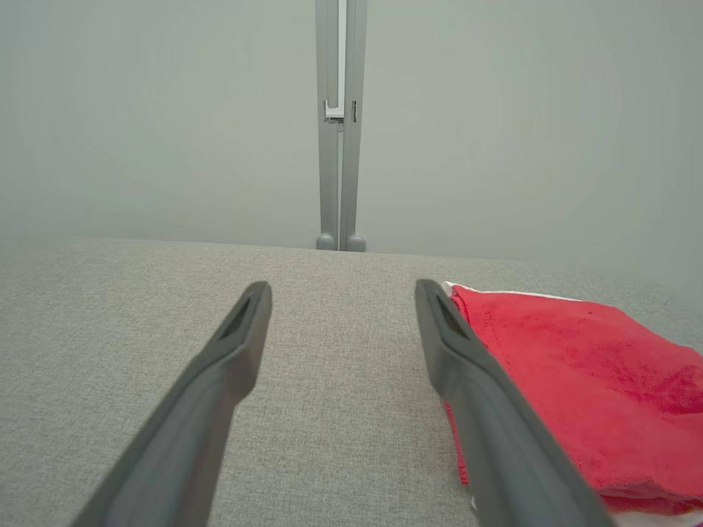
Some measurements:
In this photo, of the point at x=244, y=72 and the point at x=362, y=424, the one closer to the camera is the point at x=362, y=424.
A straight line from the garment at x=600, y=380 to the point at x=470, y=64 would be 53cm long.
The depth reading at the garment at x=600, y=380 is 23cm.
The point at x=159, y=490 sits 5cm from the camera.
